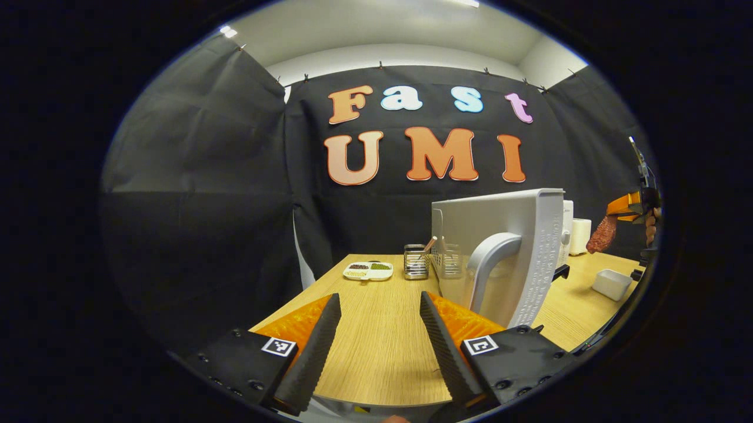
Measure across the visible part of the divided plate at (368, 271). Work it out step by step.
Actual span ~ 16.6 cm
Opposite edges: (343, 271), (393, 271)
Span in the image = 393 - 343 = 50 px
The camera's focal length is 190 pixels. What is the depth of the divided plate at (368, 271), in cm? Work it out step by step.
Depth = focal length * actual span / span in the image = 190 * 16.6 / 50 = 63.1 cm
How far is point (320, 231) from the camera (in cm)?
106.3
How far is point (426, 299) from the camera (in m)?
0.129
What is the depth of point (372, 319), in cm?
32.1
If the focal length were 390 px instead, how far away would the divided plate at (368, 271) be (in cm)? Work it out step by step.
Depth = focal length * actual span / span in the image = 390 * 16.6 / 50 = 129.5 cm
